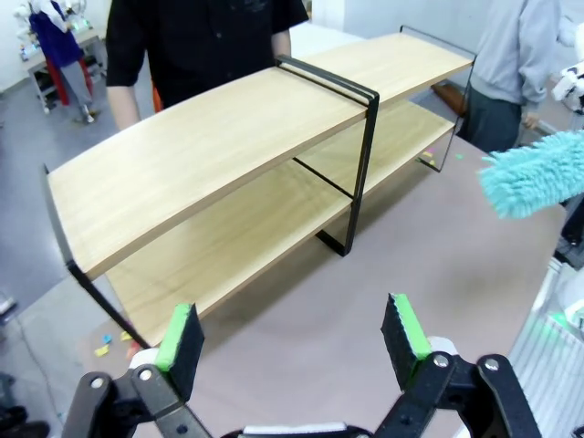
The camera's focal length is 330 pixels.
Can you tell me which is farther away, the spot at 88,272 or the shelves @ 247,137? shelves @ 247,137
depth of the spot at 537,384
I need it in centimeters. 57.6
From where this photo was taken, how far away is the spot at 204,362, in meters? 0.529
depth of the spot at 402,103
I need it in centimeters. 79.1
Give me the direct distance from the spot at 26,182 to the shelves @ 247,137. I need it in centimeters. 284.6
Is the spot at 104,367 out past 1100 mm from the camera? No
